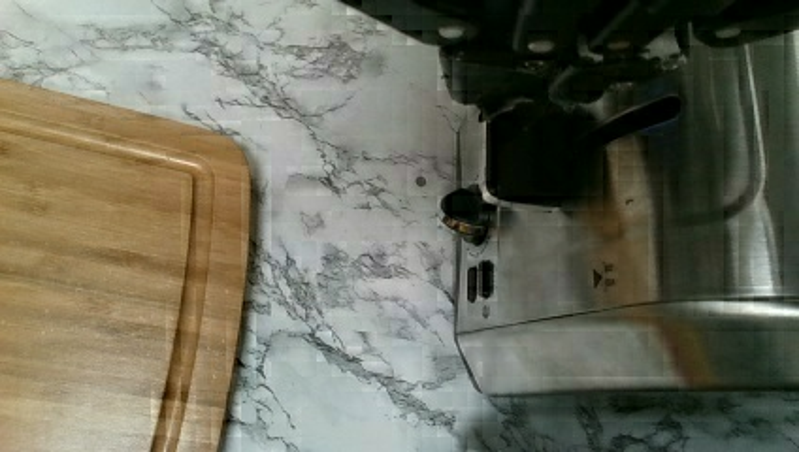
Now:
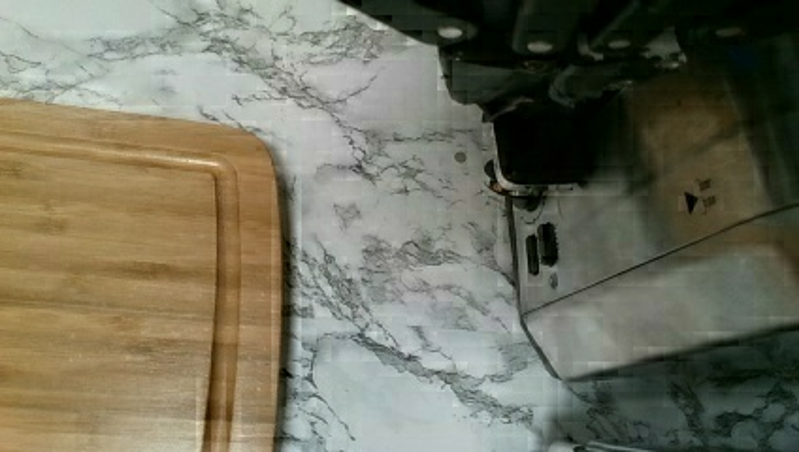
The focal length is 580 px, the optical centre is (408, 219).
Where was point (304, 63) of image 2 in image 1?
[287, 74]
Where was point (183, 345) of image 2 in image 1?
[149, 330]
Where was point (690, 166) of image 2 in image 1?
[601, 249]
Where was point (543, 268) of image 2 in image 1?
[479, 299]
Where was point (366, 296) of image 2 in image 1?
[320, 300]
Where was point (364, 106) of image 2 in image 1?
[339, 123]
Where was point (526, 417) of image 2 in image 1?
[449, 422]
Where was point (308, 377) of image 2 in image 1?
[258, 368]
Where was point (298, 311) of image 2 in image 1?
[256, 307]
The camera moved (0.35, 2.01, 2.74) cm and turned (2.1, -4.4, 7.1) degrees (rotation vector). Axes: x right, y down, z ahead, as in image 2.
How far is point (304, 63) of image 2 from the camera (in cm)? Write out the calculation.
In image 1: (287, 74)
Lens distortion: small
Corrected for the turn = (287, 74) rotated by (-2.1, 4.4, -7.1) degrees = (318, 111)
Parallax in y = 111 - 63 = 48 px
Pixels from centre = 111 - 219 = -108 px
Depth = (focal length × move down - pixels from centre × move ahead) / parallax = (580 × 2.01 - (-108) × 2.74) / 48 = (1165.8 - (-295.92)) / 48 = 1461.72 / 48 = 30.5 cm
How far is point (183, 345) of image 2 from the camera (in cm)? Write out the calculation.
In image 1: (149, 330)
Lens distortion: small
Corrected for the turn = (149, 330) rotated by (-2.1, 4.4, -7.1) degrees = (215, 376)
Parallax in x = 215 - 183 = 32 px
Pixels from centre = 215 - 408 = -193 px
Depth = (focal length × move right - pixels from centre × move ahead) / parallax = (580 × 0.35 - (-193) × 2.74) / 32 = (203 - (-528.82)) / 32 = 731.82 / 32 = 22.9 cm
